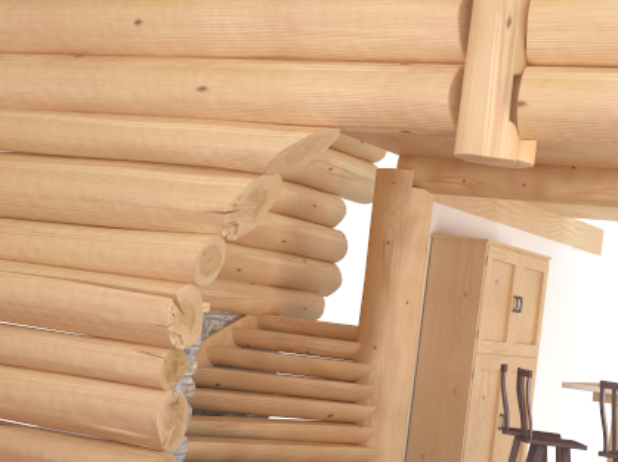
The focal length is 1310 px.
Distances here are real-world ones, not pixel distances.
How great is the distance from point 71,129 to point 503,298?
16.8 feet

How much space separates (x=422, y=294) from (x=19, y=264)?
395 centimetres

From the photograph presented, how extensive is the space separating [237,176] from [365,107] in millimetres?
1109

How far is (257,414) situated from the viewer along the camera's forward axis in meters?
11.3

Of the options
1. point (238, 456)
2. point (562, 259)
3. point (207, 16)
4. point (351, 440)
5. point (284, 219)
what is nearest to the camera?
point (207, 16)

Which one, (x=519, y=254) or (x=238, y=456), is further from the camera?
(x=519, y=254)

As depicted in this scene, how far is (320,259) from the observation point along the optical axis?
13332mm

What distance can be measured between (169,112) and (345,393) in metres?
3.60

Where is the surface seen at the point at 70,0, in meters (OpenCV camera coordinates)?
(-1.72, -1.66, 9.65)

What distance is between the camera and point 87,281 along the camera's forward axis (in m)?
9.29

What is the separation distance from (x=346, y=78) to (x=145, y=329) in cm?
220

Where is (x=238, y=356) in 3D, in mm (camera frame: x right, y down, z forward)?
(-625, 1125, 11710)

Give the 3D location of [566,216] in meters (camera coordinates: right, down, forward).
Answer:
(3.13, -0.18, 15.82)

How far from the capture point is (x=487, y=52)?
7.90 meters

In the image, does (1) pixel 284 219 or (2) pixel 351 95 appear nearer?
(2) pixel 351 95

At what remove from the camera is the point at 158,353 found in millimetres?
8997

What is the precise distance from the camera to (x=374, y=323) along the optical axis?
38.7ft

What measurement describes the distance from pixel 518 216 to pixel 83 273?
6.56 metres

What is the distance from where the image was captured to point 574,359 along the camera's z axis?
1685cm

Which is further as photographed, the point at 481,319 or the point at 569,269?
the point at 569,269

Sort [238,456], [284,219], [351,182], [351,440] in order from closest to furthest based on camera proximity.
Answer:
[238,456] < [351,440] < [284,219] < [351,182]

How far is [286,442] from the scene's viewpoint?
35.8 feet

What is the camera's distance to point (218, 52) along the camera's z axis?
9.10 metres
